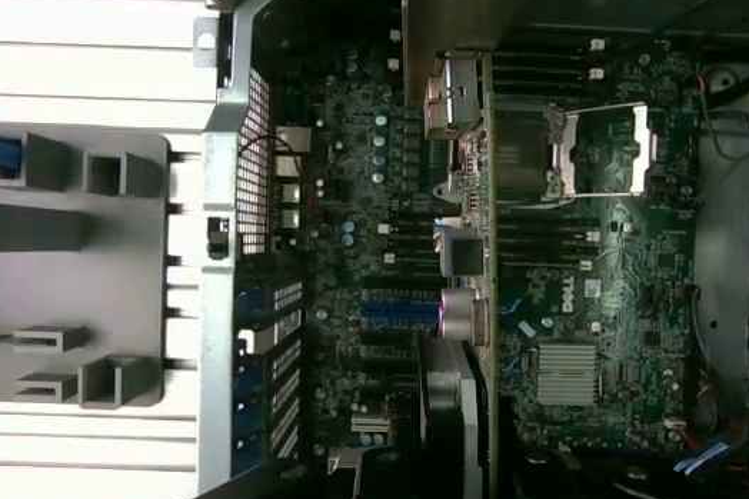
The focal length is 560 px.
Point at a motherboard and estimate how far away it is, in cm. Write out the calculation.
Position in the image: (588, 168)
Endpoints: (282, 244), (693, 237)
Size in pixels = √((693 - 282)² + (244 - 237)²) = 411 px
Real size ≈ 30.1 cm
Distance = focal length · real size / size in pixels = 560 · 30.1 / 411 = 41.0 cm
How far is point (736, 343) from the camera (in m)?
0.43
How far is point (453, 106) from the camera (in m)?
0.13
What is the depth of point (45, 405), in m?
0.43
